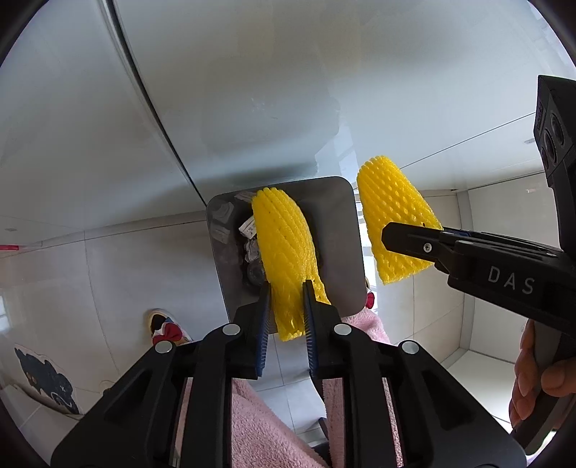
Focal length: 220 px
nearer of the point at [406, 343] and the point at [234, 159]:
point at [406, 343]
Distance (the point at [284, 171], the point at [416, 80]) (millimetres):
242
camera proximity the point at [125, 159] vs the point at [136, 98]:
point at [136, 98]
d(the point at [234, 159], the point at [406, 343]) (millimetres):
247
which farther the point at [416, 80] or the point at [233, 356]:
point at [416, 80]
true distance the point at [233, 356] to the point at [136, 98] (millimetres):
150
